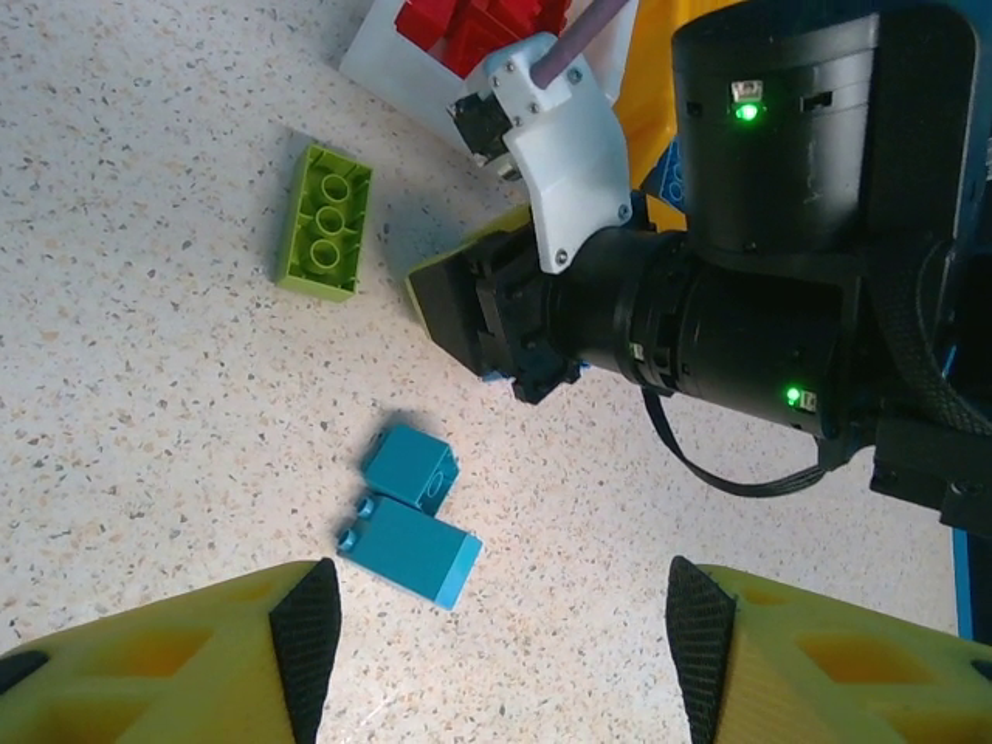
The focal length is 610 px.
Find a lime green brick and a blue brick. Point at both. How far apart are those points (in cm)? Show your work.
Lime green brick: pixel (326, 223), depth ≈ 27.4 cm
Blue brick: pixel (394, 541), depth ≈ 26.1 cm
Difference across the image ≈ 14.5 cm
Depth difference = 27.4 - 26.1 = 1.3 cm
Distance = sqrt(difference across the image^2 + depth difference^2) = sqrt(14.5^2 + 1.3^2) = 14.6 cm
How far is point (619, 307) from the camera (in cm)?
21.2
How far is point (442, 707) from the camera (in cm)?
29.3
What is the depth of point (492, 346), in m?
0.251
